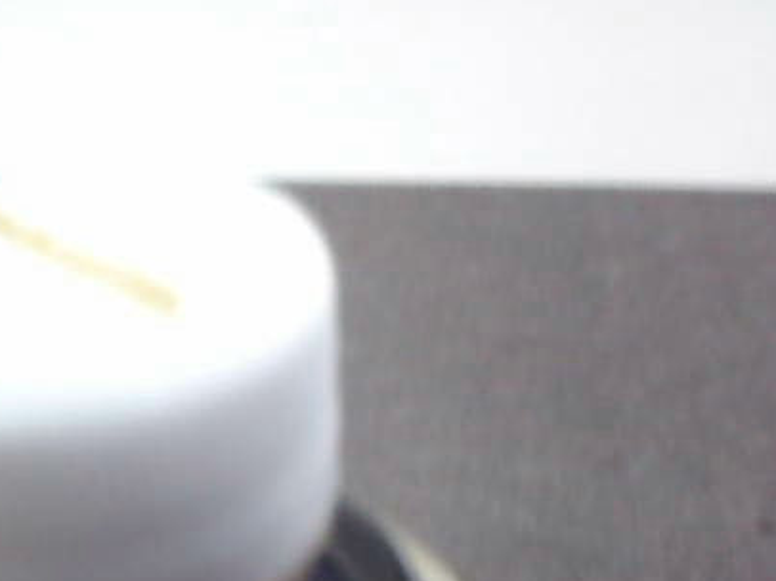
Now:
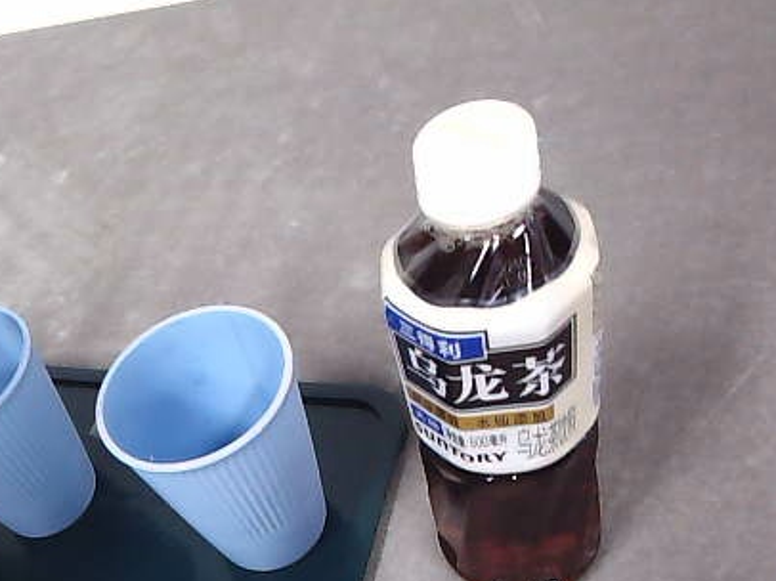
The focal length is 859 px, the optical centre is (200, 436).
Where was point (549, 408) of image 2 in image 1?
out of view
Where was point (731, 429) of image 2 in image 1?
out of view
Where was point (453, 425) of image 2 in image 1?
out of view
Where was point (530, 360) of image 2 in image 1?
out of view
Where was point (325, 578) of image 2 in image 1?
out of view
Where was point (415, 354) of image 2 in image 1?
out of view
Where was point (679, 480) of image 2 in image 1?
out of view
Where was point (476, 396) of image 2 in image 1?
out of view
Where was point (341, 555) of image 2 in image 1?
out of view
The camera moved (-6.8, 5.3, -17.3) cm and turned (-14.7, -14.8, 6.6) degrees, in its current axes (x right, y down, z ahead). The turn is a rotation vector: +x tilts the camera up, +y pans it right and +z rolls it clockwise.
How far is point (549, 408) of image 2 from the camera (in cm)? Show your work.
Match in image 1: out of view, so can't triangulate
Depth by eye ≈ 26.3 cm
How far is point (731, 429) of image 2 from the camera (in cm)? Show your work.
Match in image 1: out of view, so can't triangulate
Depth by eye ≈ 37.5 cm
